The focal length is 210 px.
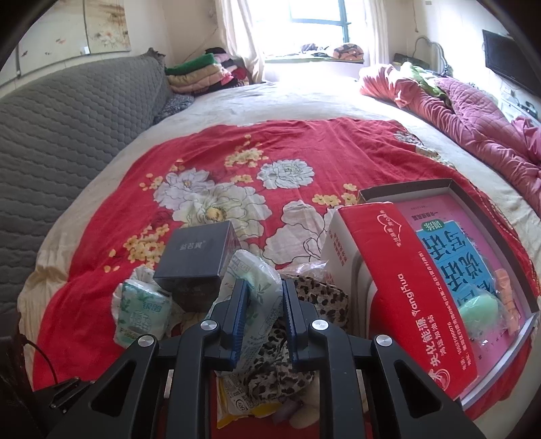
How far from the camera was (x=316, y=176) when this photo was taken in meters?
0.358

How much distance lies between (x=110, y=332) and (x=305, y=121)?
66.4cm

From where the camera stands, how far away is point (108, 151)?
2.235ft

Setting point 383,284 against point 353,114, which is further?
point 353,114

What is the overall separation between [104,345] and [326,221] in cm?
34.2

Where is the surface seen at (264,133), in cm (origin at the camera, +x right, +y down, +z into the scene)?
(-0.5, -25.4, 50.1)

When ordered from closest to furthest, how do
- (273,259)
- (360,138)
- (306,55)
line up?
(273,259)
(360,138)
(306,55)

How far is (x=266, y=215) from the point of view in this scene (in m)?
0.300

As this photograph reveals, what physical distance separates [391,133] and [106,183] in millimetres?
870

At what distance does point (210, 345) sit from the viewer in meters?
0.070

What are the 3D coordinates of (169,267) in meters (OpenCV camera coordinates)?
(-0.095, 0.036, 0.187)

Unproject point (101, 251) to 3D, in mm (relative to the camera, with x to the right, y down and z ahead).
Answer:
(-300, 37, 291)

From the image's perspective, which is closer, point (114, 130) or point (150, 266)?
point (150, 266)

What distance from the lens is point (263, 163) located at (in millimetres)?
418

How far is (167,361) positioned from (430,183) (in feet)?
1.336

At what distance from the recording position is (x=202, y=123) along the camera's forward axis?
2.380 feet

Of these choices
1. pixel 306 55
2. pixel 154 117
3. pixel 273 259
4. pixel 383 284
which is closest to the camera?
pixel 383 284

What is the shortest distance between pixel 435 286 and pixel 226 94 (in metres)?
1.557

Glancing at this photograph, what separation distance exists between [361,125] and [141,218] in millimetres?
619

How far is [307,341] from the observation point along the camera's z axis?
72mm

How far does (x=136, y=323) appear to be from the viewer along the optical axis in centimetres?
15.9

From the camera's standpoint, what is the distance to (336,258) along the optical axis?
164 mm

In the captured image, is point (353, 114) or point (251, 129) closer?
point (251, 129)
